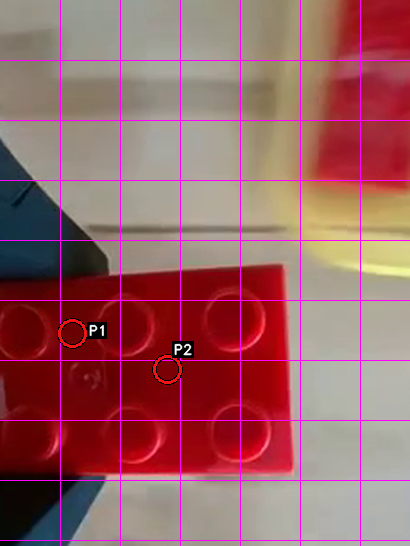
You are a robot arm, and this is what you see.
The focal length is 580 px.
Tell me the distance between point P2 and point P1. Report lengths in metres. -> ~0.015 m.
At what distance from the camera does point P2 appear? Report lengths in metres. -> ~0.085 m.
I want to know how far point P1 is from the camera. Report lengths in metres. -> ~0.087 m.
